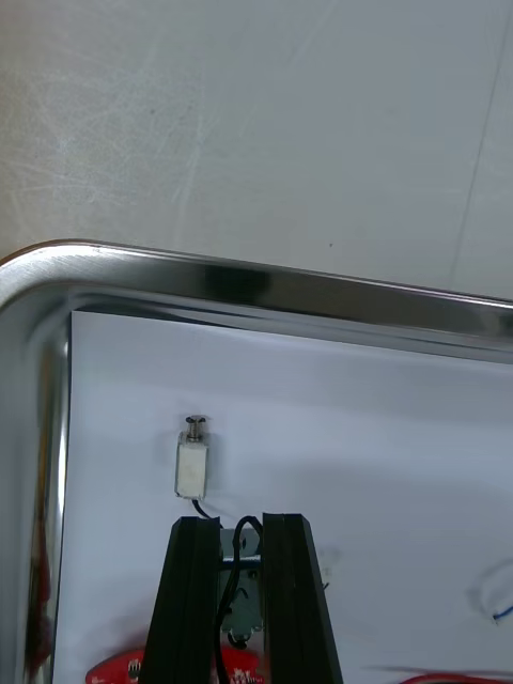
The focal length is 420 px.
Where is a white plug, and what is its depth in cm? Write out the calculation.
Position in the image: (190, 468)
Opposite edges: (189, 499), (194, 416)
Apparent size = √((194 - 189)² + (499 - 416)²) = 83 px
Actual size ≈ 2.8 cm
Depth = focal length · actual size / apparent size = 420 · 2.8 / 83 = 14.2 cm
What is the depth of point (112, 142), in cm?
13.6
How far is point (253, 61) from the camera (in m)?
0.132
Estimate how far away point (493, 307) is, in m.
0.118
